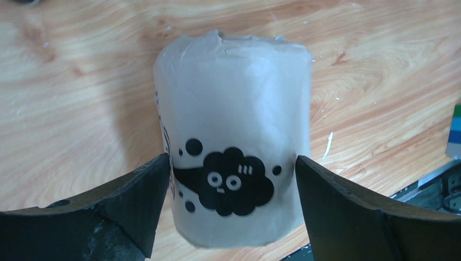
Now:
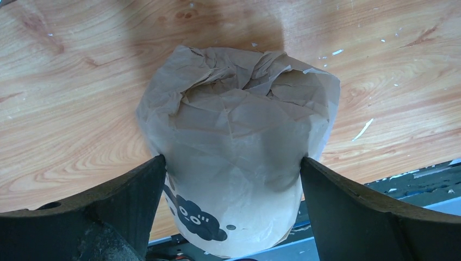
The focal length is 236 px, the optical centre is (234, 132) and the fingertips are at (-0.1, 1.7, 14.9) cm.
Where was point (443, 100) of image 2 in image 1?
[379, 113]
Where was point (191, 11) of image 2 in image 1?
[168, 32]
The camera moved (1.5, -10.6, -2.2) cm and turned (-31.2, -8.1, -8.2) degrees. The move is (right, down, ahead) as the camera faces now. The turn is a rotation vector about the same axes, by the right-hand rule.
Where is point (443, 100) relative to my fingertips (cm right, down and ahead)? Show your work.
Same point in image 1: (379, 113)
Lens distortion: small
Corrected for the turn = (379, 113) rotated by (31.2, 8.1, 8.2) degrees = (482, -16)
Disparity in y = -16 - 100 = -116 px
Pixels from centre = -16 - 132 = -148 px
Depth = (focal length · move down - pixels from centre · move ahead) / disparity = (236 · (-10.6) - (-148) · (-2.2)) / (-116) = (-2501.6 - 325.6) / (-116) = -2827.2 / (-116) = 24.4 cm
Right of the camera ≈ 22.0 cm
Down from the camera ≈ -3.3 cm
Offset = (right, down, depth) - fingertips = (22.0, -3.3, 24.4) - (-0.1, 1.7, 14.9) = (22.1, -5.0, 9.5) cm
Between the fingers? no
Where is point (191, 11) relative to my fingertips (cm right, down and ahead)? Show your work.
Same point in image 1: (168, 32)
Lens distortion: small
Corrected for the turn = (168, 32) rotated by (31.2, 8.1, 8.2) degrees = (212, -199)
Disparity in y = -199 - 11 = -210 px
Pixels from centre = -199 - 132 = -331 px
Depth = (focal length · move down - pixels from centre · move ahead) / disparity = (236 · (-10.6) - (-331) · (-2.2)) / (-210) = (-2501.6 - 728.2) / (-210) = -3229.8 / (-210) = 15.4 cm
Right of the camera = (x - centre x) · depth / focal length = (191 - 234) · 15.4 / 236 = -2.8 cm
Down from the camera = (y - centre y) · depth / focal length = (11 - 132) · 15.4 / 236 = -7.9 cm
Offset = (right, down, depth) - fingertips = (-2.8, -7.9, 15.4) - (-0.1, 1.7, 14.9) = (-2.7, -9.6, 0.5) cm
Between the fingers? no
